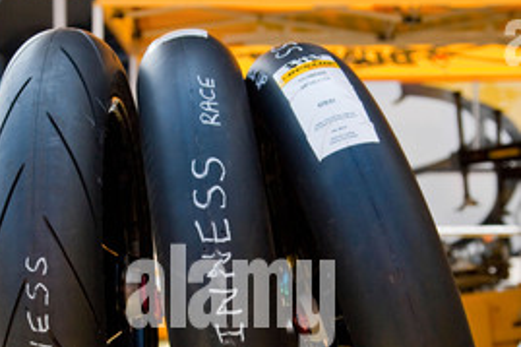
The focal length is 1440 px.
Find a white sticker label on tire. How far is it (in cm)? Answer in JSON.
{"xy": [326, 105], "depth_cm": 170.8}
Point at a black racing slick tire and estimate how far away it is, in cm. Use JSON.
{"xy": [70, 289], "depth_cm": 160.1}
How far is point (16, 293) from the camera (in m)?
1.602
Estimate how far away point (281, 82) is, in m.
1.762
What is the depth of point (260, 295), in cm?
162.8
